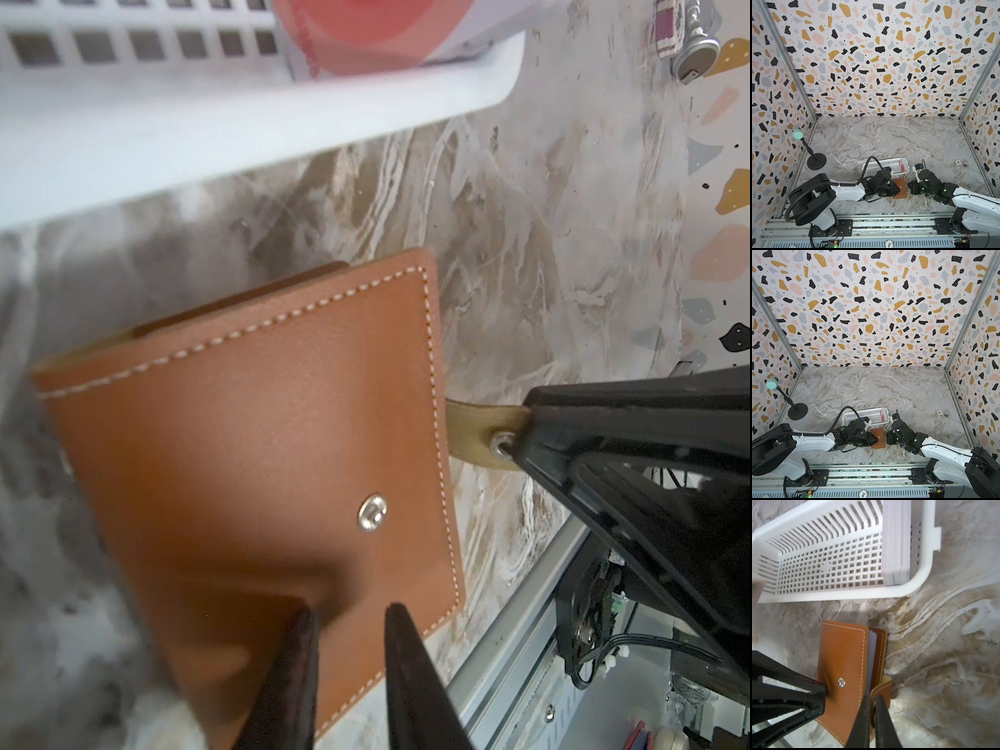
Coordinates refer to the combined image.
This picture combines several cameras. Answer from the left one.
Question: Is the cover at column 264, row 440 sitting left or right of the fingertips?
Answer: Left

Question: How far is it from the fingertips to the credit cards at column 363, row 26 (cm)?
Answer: 12 centimetres

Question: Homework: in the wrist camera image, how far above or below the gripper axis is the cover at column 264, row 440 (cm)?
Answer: Up 4 centimetres

